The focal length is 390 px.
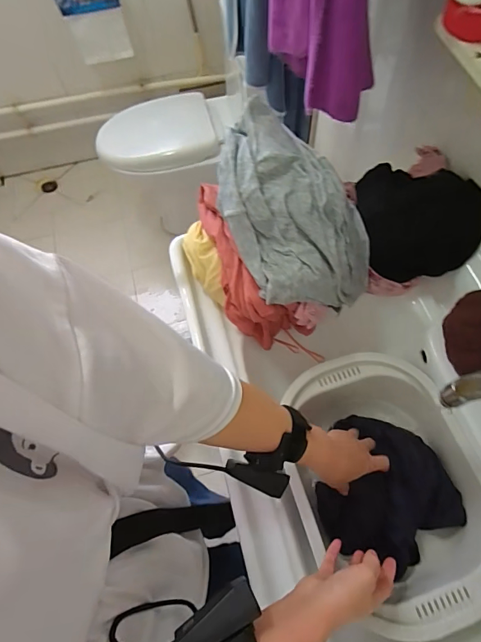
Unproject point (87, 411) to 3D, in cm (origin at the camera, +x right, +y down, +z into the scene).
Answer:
(-9.3, 5.9, 25.1)

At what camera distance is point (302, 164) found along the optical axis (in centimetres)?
51.4

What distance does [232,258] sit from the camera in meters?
0.55

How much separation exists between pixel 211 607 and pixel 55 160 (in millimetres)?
2019

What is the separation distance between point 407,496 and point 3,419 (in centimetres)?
49.8

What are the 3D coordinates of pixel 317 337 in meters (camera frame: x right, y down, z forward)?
(0.145, 0.034, 0.683)

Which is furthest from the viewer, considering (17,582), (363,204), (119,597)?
(363,204)

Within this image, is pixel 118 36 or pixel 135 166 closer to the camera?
pixel 135 166

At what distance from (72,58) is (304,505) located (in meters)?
1.78

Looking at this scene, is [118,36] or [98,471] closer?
[98,471]

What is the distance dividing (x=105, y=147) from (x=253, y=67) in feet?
2.68

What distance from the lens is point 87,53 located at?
5.253ft

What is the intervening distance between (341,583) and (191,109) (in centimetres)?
148.8

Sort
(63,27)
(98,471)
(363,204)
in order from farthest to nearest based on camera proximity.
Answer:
(63,27)
(363,204)
(98,471)

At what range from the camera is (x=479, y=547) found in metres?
0.47

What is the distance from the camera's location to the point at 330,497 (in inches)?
21.34

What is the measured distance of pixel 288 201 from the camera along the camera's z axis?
1.621 ft

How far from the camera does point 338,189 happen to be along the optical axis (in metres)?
0.54

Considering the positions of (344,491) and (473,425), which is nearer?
(473,425)

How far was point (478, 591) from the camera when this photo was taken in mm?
397

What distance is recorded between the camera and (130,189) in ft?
5.84

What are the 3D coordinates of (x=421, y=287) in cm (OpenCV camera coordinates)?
(30.2, -5.1, 60.8)

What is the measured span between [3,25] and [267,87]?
1.27 meters
